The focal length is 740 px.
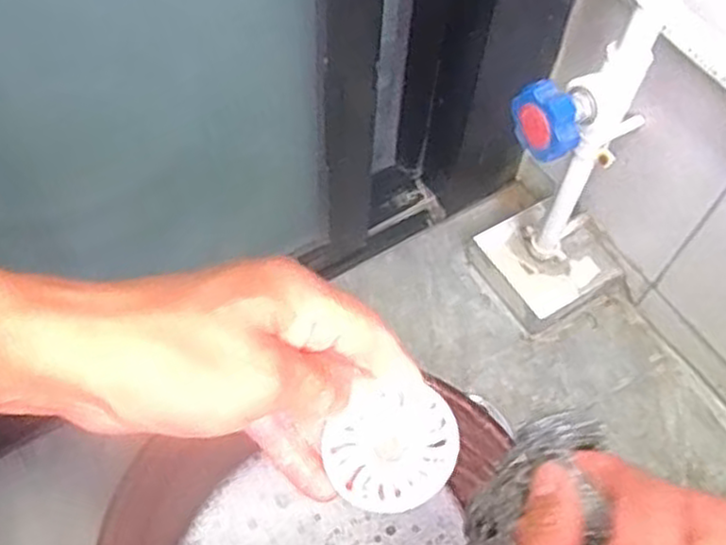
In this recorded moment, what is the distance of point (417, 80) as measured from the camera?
2.154 ft

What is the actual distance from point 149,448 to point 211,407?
1.019 ft

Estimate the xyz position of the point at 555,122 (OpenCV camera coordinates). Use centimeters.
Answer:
(12.8, -10.0, 50.0)

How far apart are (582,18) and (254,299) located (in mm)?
458

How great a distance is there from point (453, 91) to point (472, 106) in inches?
0.88

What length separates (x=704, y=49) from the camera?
0.49 m

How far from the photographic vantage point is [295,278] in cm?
28.0

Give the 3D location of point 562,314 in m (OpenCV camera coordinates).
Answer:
(0.191, 0.040, 0.725)

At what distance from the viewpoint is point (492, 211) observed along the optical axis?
0.78 metres

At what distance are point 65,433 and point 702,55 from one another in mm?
576

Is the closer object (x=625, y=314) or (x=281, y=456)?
(x=281, y=456)

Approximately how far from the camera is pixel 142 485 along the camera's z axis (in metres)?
0.53

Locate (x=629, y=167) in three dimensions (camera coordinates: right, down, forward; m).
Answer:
(0.233, -0.092, 0.663)

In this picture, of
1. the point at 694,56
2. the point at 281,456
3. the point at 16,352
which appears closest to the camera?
the point at 16,352

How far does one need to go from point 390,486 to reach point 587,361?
0.43 m

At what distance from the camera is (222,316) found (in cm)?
25.9

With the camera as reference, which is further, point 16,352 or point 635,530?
point 635,530

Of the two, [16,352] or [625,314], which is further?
[625,314]

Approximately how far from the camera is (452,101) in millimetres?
667

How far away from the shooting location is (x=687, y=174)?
1.973 feet

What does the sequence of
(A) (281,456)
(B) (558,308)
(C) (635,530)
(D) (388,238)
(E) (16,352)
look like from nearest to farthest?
(E) (16,352) → (C) (635,530) → (A) (281,456) → (B) (558,308) → (D) (388,238)

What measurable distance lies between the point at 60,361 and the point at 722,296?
1.828 ft

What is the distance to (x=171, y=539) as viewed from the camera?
58.1 centimetres
